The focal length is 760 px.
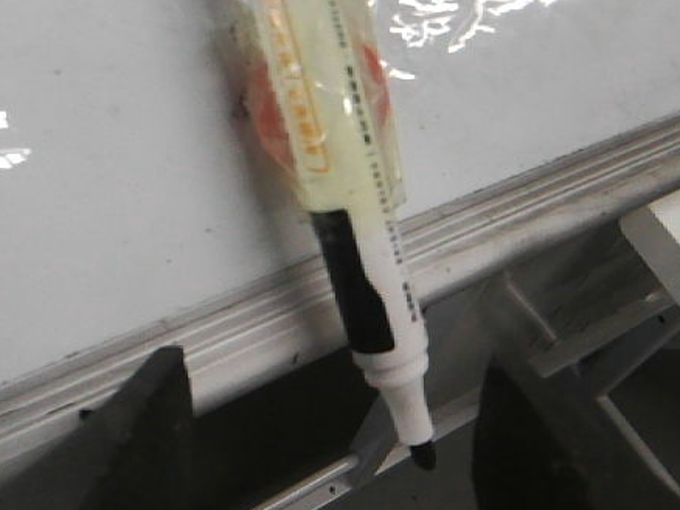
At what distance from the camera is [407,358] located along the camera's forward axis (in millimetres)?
144

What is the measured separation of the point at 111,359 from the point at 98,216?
2.8 centimetres

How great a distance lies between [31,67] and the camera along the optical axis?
129 mm

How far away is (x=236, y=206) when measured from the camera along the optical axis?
15.4 centimetres

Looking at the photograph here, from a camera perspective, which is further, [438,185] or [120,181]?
[438,185]

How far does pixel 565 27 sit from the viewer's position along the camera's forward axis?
0.185m

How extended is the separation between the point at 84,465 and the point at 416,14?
0.119m

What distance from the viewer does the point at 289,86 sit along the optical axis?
0.416 ft

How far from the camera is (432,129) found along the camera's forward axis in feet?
0.566

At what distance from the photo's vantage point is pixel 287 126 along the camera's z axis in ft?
0.432

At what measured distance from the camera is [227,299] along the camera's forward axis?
0.520 ft

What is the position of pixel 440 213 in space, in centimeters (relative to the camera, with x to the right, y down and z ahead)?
(2.3, -1.0, 17.8)

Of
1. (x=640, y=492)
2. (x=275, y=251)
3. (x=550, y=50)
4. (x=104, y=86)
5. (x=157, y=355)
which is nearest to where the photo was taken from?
(x=640, y=492)

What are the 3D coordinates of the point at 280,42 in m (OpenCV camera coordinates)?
(-0.010, -0.035, 0.125)

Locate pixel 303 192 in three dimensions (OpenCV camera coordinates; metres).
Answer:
(-0.006, -0.011, 0.135)

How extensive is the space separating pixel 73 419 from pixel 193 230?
1.59 inches

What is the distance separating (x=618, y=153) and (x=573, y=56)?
3.0cm

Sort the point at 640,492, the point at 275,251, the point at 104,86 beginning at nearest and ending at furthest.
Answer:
the point at 640,492 < the point at 104,86 < the point at 275,251

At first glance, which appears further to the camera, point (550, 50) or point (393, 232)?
point (550, 50)

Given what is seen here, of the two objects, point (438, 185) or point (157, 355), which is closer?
point (157, 355)

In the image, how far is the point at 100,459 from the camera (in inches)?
3.23

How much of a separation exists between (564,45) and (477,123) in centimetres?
3.2

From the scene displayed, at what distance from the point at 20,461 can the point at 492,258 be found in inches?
4.23
